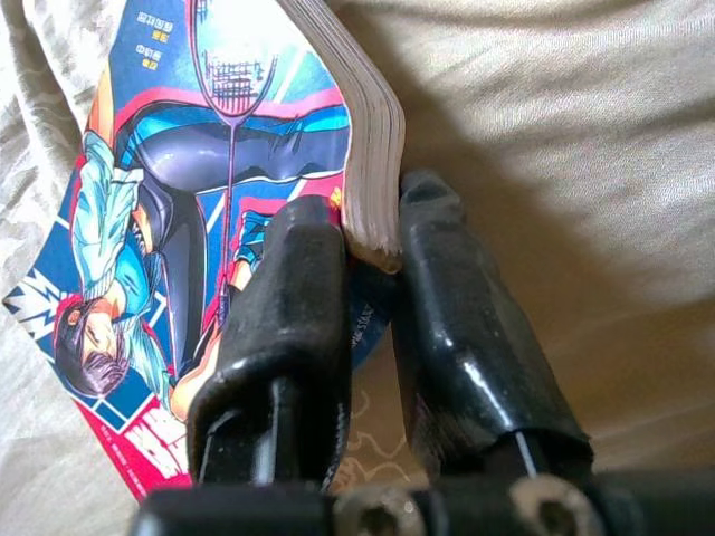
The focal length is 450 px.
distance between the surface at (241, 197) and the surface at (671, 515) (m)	0.113
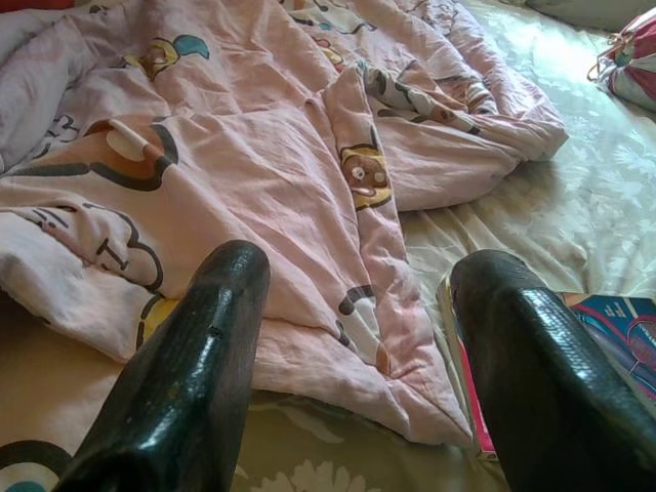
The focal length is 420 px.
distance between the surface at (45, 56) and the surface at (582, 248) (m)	0.620
